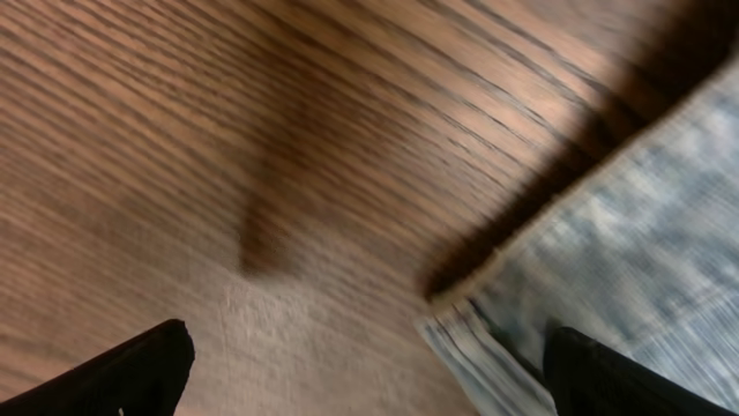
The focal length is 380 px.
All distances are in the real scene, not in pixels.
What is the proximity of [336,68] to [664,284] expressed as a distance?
0.375 feet

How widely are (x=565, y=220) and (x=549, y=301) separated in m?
0.026

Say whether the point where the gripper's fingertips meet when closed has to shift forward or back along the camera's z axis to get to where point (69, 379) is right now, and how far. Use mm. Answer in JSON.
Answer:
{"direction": "back", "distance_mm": 33}

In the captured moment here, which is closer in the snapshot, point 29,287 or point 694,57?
point 694,57

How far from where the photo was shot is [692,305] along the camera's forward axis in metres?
0.112

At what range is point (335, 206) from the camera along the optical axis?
110 mm

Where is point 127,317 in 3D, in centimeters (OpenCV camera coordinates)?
(-8.1, 3.6, 12.3)

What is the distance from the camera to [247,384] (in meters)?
0.128

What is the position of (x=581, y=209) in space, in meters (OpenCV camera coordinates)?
(0.060, 0.000, 0.106)

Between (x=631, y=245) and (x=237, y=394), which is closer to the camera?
(x=631, y=245)

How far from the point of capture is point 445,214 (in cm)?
10.8

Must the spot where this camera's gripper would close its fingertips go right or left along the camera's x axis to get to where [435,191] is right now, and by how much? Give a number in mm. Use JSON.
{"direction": "right", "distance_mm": 19}

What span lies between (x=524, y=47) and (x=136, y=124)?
0.109 meters

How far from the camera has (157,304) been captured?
0.122 m

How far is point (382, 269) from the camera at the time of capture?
4.50 inches

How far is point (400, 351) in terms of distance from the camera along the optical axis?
0.398 ft

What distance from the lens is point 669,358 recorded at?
4.61 inches

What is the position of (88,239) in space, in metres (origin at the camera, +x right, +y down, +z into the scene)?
(-0.089, 0.010, 0.117)

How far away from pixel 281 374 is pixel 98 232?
0.074 meters

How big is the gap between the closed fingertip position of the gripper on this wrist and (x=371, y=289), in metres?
0.023

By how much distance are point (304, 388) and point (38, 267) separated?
9.5 centimetres

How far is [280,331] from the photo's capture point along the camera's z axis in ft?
0.399

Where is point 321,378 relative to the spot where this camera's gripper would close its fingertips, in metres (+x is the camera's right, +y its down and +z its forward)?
(-0.016, 0.023, 0.030)

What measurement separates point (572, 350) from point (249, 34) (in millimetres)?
111
